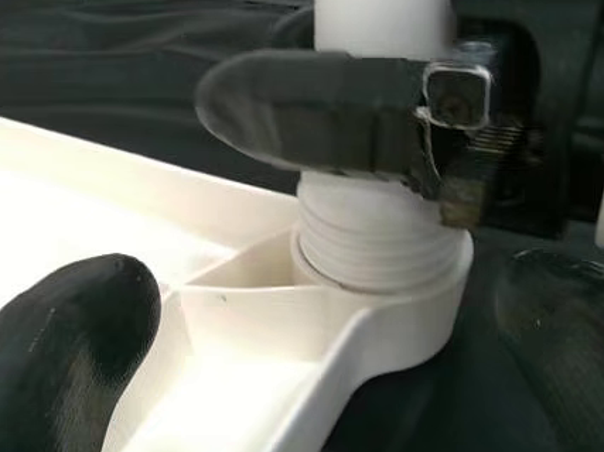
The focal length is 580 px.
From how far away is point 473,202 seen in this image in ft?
0.353

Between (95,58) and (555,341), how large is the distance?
0.421m

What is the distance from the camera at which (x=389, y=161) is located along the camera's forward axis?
0.121 metres

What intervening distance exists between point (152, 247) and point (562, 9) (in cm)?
17.3

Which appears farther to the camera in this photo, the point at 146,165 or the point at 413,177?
the point at 146,165

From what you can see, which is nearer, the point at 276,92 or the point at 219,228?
the point at 276,92

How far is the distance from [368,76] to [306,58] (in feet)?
0.057

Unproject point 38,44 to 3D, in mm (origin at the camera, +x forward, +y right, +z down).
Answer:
(466, -216, -150)

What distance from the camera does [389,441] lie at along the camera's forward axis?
17.8cm

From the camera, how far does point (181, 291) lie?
18.4 cm

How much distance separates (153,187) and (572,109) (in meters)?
0.166

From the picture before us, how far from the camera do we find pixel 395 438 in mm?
178

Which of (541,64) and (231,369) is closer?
(541,64)

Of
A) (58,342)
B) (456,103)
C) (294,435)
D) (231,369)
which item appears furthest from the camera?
(231,369)

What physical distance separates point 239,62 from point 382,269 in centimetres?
7.1

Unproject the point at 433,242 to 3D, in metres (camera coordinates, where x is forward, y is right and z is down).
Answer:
(0.164, 0.037, 0.005)

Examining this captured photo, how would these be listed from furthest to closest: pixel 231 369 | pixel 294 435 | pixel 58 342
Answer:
pixel 231 369 > pixel 294 435 > pixel 58 342

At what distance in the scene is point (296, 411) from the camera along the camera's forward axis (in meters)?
0.145

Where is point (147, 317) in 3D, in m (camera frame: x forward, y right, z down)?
(0.094, -0.026, 0.015)

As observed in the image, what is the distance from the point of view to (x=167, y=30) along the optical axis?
46.0 centimetres

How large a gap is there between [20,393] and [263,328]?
129 mm

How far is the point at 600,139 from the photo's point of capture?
0.105m

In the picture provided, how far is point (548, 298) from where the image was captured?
8.6cm
